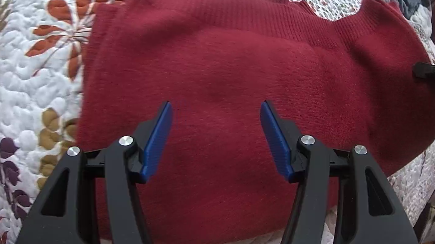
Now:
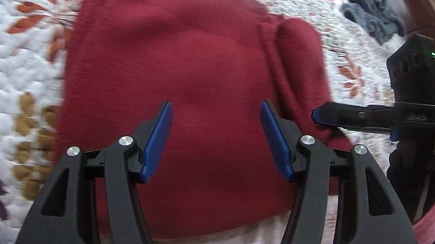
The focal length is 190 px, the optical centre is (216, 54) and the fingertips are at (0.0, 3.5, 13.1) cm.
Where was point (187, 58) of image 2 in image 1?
[205, 57]
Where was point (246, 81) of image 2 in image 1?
[272, 73]
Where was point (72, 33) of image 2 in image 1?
[88, 47]
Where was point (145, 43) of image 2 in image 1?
[160, 46]
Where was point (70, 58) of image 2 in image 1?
[87, 70]
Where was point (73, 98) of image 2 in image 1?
[90, 108]
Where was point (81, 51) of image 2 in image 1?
[96, 63]
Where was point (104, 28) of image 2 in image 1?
[118, 37]
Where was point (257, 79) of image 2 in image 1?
[284, 70]
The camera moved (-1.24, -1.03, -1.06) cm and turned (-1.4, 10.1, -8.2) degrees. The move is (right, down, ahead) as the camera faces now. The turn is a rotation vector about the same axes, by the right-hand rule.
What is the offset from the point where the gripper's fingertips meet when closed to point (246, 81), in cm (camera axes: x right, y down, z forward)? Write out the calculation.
Same point in image 1: (272, 73)
Lens distortion: too large to triangulate
Depth ≈ 21.1 cm
Right of the camera = (x − centre x) × depth / focal length = (246 − 216) × 21.1 / 190 = 3.3 cm
Down from the camera = (y − centre y) × depth / focal length = (81 − 54) × 21.1 / 190 = 3.0 cm
Offset = (right, down, depth) − fingertips = (3.3, 3.0, 21.1) − (0.0, 3.5, 13.1) = (3.3, -0.5, 8.0) cm
Between the fingers? no
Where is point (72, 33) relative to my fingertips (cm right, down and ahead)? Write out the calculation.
Same point in image 1: (88, 47)
Lens distortion: too large to triangulate
Depth ≈ 14.0 cm
Right of the camera ≈ -13.4 cm
Down from the camera ≈ -2.0 cm
Offset = (right, down, depth) − fingertips = (-13.4, -2.0, 14.0) − (0.0, 3.5, 13.1) = (-13.4, -5.5, 0.9) cm
Between the fingers? no
